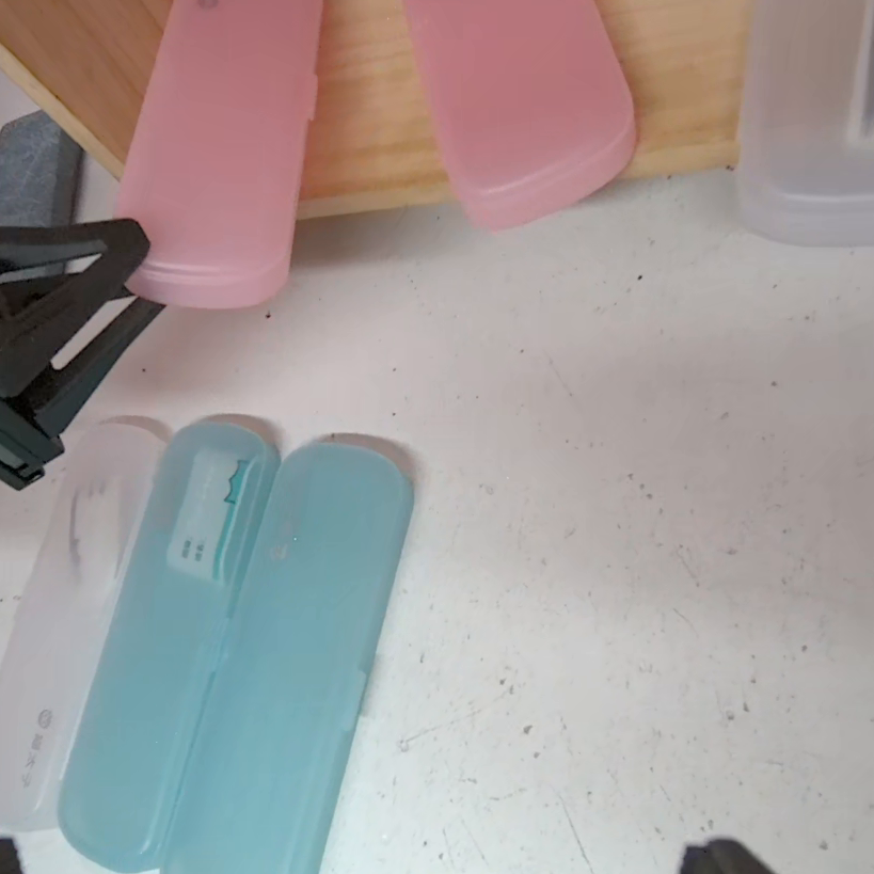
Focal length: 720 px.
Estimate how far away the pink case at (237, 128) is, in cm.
33.6
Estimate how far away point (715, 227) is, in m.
0.331
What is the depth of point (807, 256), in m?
0.307
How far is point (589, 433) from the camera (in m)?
0.326
